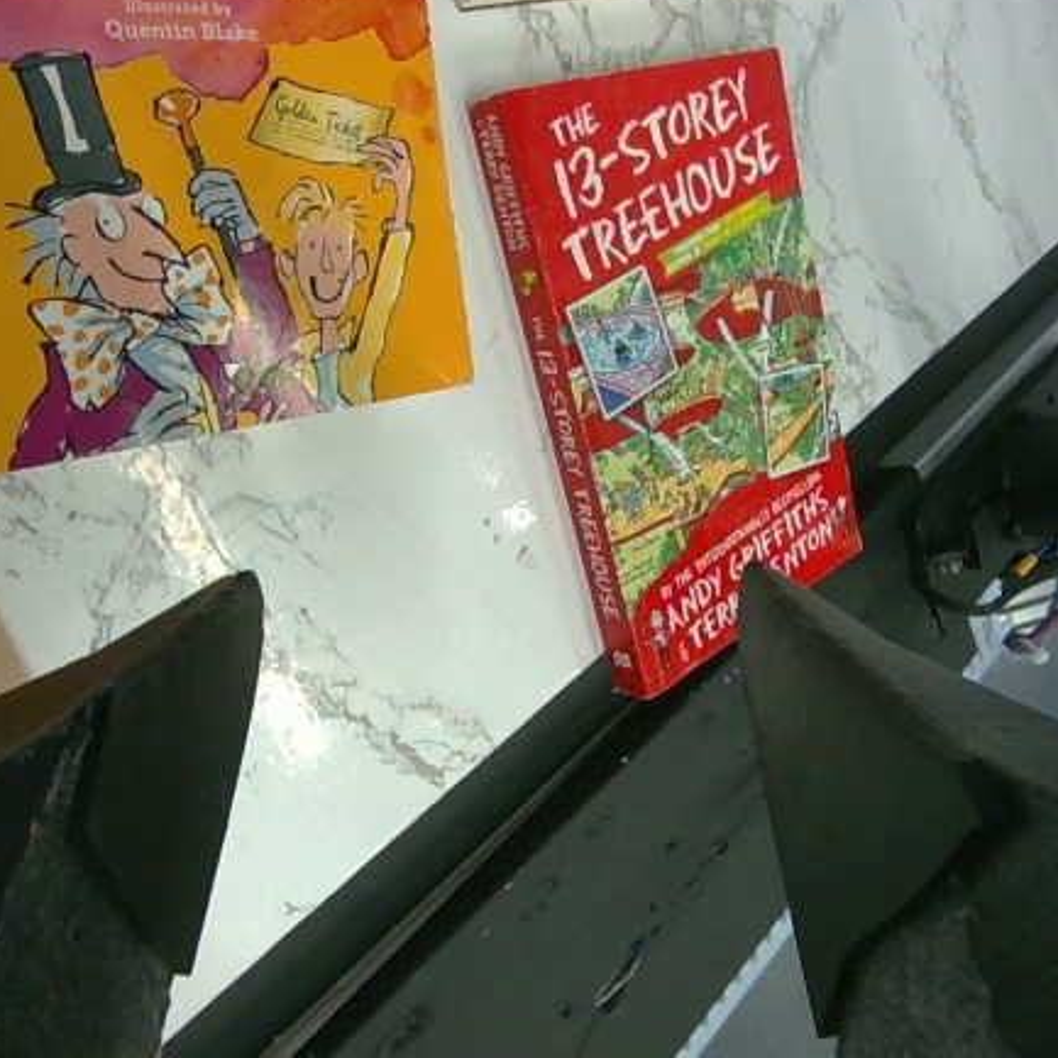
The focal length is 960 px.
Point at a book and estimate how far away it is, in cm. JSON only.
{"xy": [643, 184], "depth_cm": 30.8}
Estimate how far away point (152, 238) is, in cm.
21.3
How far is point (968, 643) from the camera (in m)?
0.48
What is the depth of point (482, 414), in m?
0.29
